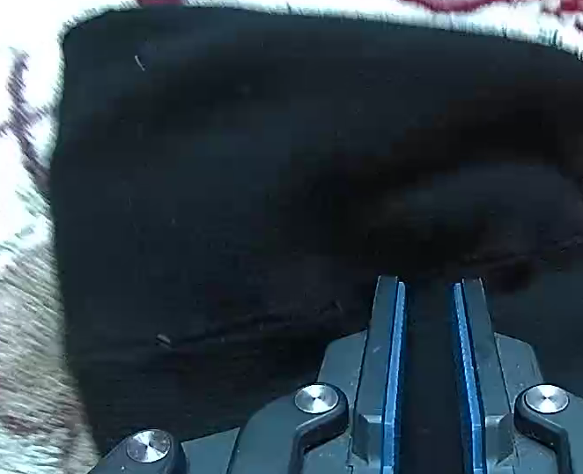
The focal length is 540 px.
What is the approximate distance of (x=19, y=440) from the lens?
12.7cm

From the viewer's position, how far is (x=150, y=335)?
0.111 metres

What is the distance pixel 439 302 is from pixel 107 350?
77 mm

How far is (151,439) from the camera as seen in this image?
77 millimetres

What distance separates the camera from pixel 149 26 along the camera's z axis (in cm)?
12.6

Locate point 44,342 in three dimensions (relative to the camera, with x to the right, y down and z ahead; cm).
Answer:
(-7.0, 3.0, 13.9)

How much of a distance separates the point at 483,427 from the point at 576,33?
0.896 ft

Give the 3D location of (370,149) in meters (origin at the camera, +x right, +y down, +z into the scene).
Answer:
(0.018, -0.020, 0.122)

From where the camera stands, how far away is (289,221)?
0.390 feet

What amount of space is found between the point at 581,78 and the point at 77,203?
5.79 inches

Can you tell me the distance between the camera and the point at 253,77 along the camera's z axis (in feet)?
0.400

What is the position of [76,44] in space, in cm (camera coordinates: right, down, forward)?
(-5.8, -4.7, 12.8)

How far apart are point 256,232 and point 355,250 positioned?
0.023 m

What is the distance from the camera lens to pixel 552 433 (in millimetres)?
69

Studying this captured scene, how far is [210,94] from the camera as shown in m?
0.121

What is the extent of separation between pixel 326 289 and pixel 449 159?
0.046 meters

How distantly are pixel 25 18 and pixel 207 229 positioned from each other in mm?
130

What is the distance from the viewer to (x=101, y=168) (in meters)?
0.121
